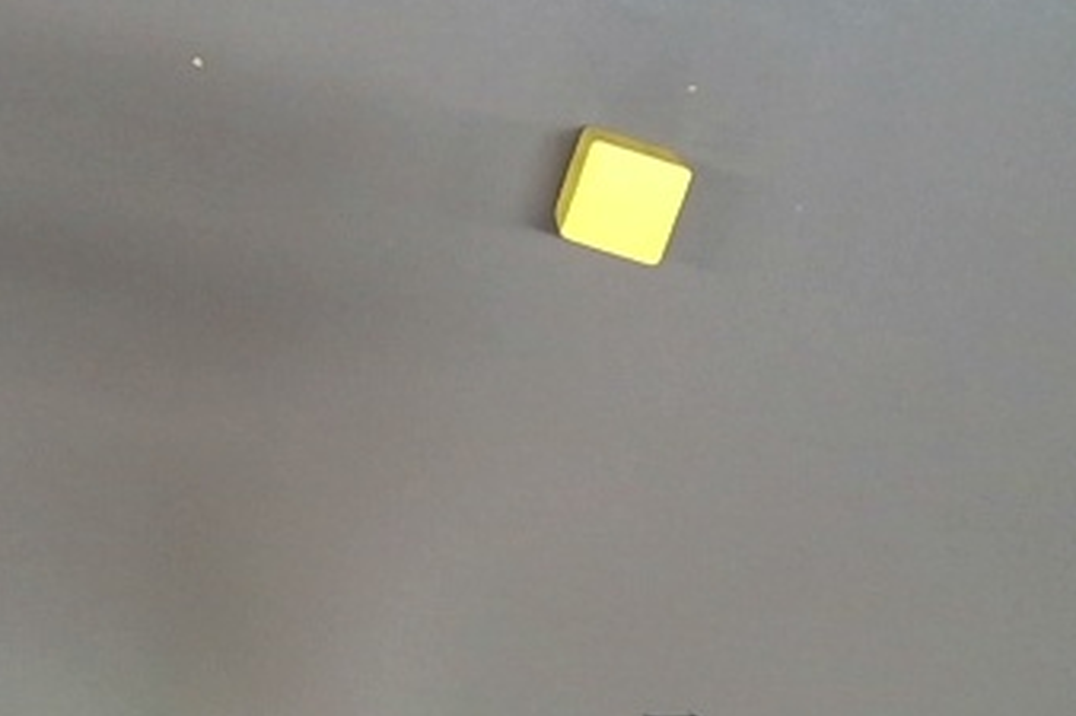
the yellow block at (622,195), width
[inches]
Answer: 2.3
